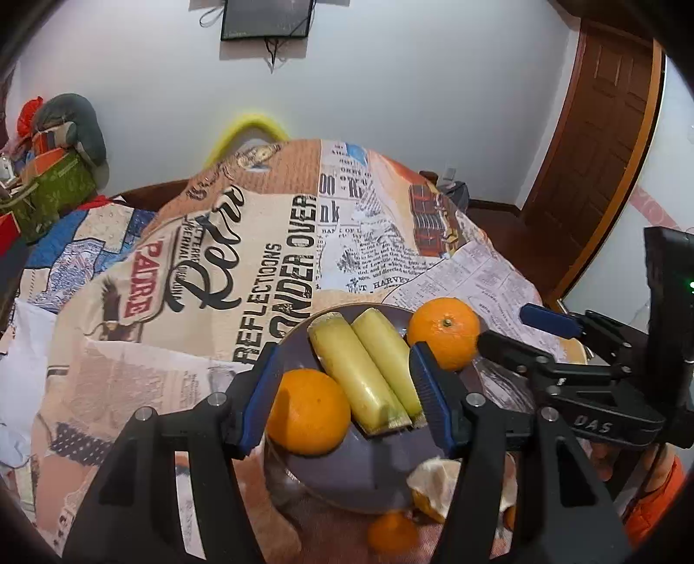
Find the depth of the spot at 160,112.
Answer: 88.0 cm
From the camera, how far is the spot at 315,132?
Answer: 125.0 cm
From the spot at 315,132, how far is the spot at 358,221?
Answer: 107.1 cm
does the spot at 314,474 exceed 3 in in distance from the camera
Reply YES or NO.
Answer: YES
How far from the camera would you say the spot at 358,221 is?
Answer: 44.0 cm
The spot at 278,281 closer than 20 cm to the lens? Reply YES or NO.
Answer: NO
